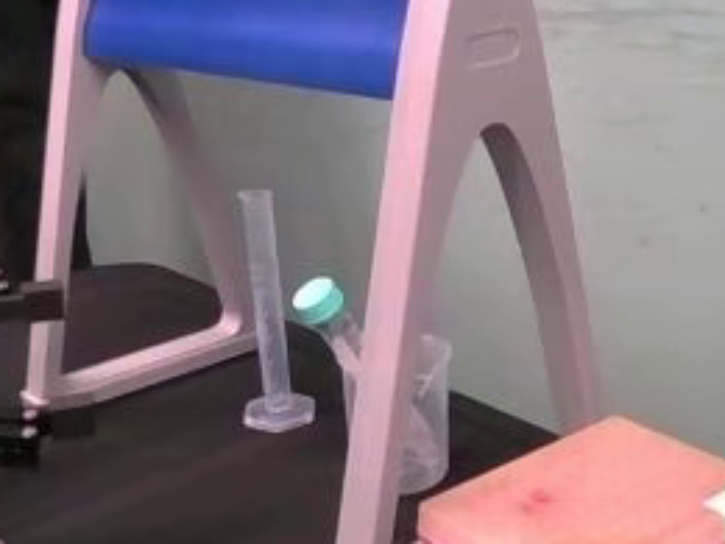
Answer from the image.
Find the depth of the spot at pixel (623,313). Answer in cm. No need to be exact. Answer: 89 cm
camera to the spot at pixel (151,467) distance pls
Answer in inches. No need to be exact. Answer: 23 in
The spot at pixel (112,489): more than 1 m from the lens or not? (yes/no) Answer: no
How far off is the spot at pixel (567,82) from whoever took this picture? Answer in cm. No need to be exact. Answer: 87 cm
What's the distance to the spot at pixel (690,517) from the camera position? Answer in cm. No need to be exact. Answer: 41 cm
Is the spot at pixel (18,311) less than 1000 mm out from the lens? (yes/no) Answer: yes
